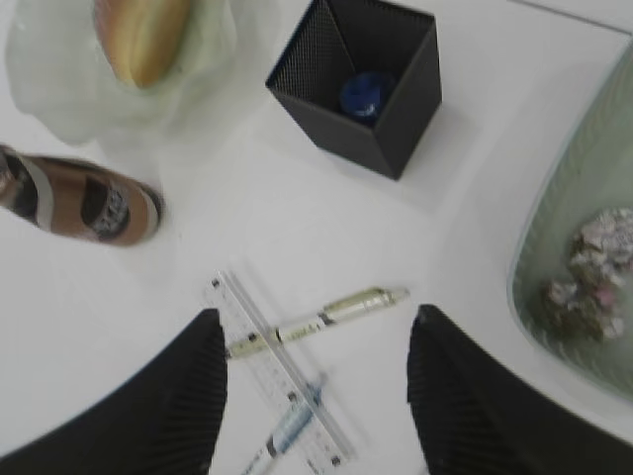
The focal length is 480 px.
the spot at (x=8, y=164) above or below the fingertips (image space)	above
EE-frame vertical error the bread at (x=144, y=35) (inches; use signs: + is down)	-2
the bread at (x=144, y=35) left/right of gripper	left
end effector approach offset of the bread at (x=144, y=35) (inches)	12
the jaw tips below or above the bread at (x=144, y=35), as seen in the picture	below
